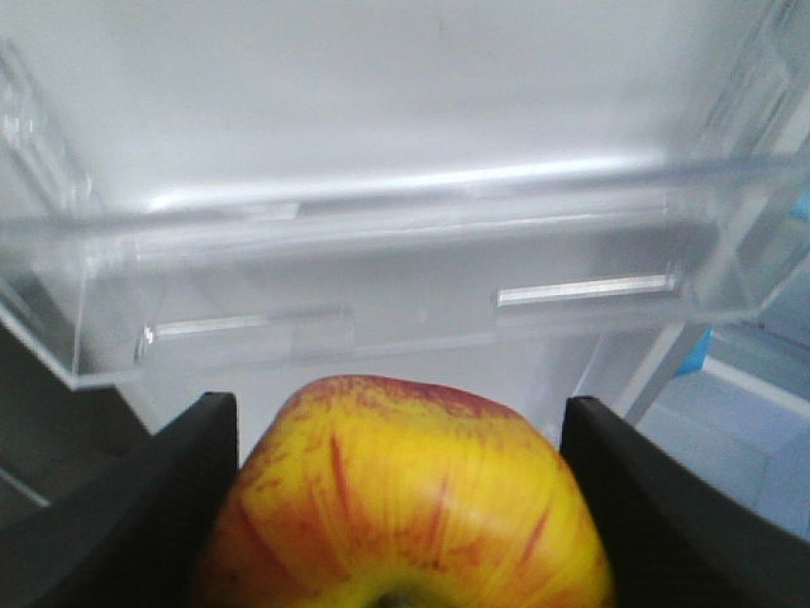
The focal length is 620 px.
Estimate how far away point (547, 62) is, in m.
0.271
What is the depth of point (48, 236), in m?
0.259
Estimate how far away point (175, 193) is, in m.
0.293
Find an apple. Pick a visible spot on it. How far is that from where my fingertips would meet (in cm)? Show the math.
Where the fingertips would meet: pixel (404, 444), depth ≈ 12.0 cm
Apple: pixel (389, 493), depth ≈ 8.4 cm
Forward = object depth − fingertip depth = 8.4 − 12.0 = -3.6 cm
Right of the fingertips ≈ -0.2 cm
Down from the fingertips ≈ -0.3 cm
Distance = √(forward² + right² + down²) = √((-3.6)² + (-0.2)² + (-0.3)²) = 3.6 cm
